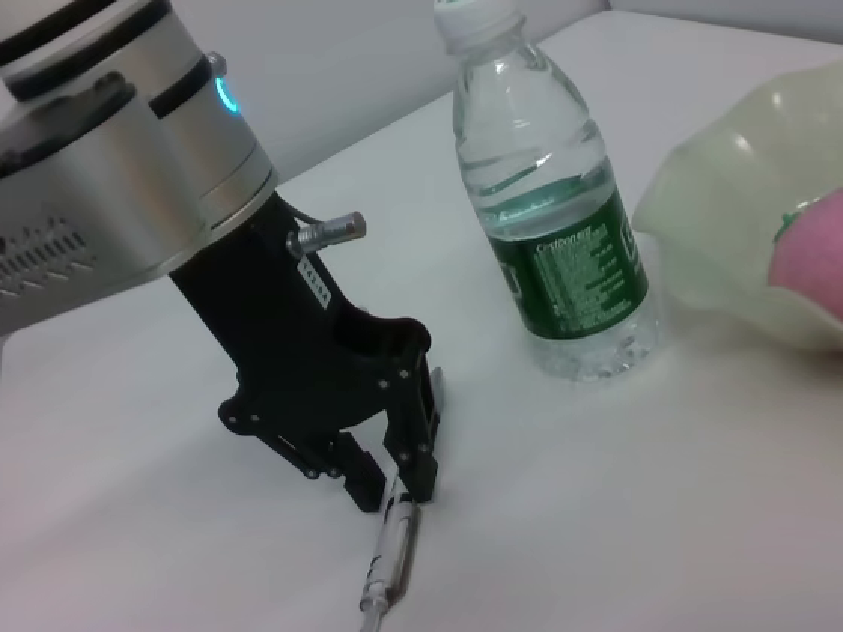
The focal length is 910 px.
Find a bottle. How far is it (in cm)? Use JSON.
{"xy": [535, 164], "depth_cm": 35.9}
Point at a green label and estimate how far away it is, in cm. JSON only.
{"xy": [578, 279], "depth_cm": 37.7}
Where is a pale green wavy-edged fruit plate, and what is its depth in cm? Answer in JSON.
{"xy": [809, 134], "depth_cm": 44.3}
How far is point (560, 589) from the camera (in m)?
0.325
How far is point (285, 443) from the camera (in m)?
0.363
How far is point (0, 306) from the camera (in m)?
0.265
